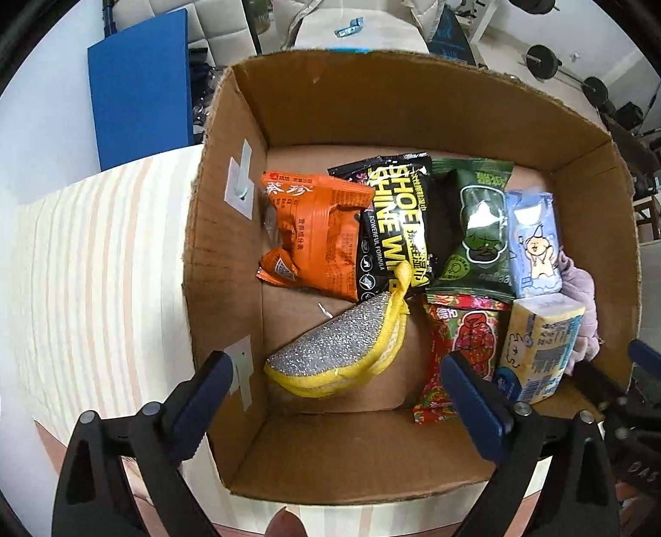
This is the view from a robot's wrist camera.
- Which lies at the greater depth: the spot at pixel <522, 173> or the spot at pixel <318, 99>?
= spot at pixel <522, 173>
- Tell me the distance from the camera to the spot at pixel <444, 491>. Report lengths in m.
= 0.102
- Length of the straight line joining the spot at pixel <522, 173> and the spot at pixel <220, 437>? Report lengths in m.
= 0.353
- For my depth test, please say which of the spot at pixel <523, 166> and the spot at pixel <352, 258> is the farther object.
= spot at pixel <523, 166>
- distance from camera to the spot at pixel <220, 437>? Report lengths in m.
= 0.116
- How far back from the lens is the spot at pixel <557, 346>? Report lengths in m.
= 0.141
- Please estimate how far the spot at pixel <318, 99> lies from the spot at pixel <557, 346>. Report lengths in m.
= 0.264
